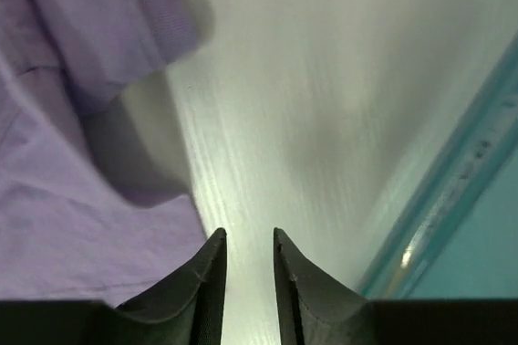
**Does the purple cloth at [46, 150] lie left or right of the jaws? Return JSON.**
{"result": "left"}

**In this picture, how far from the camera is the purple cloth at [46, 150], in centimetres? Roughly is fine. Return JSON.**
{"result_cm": 21}

